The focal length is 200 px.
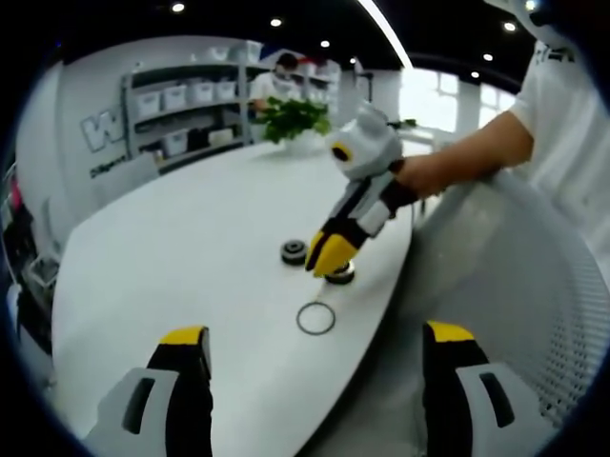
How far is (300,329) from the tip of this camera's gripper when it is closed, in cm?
10.3

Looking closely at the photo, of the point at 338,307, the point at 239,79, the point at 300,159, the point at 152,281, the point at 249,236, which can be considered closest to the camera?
the point at 338,307

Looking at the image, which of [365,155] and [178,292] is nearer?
[365,155]

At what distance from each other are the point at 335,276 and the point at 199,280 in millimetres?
200

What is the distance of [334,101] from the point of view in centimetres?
383.4

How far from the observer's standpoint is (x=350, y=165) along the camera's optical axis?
0.219m

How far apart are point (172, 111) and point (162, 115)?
14.2 cm

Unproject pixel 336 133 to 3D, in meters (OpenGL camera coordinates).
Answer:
(0.027, 0.109, -0.200)

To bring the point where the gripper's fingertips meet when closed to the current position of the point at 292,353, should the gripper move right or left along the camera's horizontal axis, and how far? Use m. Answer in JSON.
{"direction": "left", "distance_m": 0.024}

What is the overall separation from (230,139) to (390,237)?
2.625m

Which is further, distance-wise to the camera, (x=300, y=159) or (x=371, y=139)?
(x=300, y=159)

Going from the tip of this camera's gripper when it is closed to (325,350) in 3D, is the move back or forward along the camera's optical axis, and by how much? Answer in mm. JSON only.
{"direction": "forward", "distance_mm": 68}

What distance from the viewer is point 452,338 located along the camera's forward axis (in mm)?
71

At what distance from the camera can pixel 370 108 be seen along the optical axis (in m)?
0.178

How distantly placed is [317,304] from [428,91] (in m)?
5.401

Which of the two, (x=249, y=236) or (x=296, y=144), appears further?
(x=296, y=144)

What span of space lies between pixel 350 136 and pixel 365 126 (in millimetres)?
22

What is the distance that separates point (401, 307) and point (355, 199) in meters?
0.152

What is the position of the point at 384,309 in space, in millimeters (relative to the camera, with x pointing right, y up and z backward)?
(89, -93, -223)

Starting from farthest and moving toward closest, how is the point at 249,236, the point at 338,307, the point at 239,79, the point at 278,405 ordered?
1. the point at 239,79
2. the point at 249,236
3. the point at 338,307
4. the point at 278,405

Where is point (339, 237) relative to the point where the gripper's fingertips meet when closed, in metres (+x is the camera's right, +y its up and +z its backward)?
(0.024, 0.055, -0.082)

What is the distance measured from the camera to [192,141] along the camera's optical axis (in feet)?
6.200

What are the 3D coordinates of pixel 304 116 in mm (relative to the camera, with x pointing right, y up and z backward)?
(-31, 511, -778)

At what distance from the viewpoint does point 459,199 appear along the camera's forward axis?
10.36 inches

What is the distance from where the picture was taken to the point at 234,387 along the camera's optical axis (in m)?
0.144

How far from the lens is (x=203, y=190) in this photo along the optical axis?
0.584 meters

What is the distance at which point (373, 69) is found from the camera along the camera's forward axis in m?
3.802
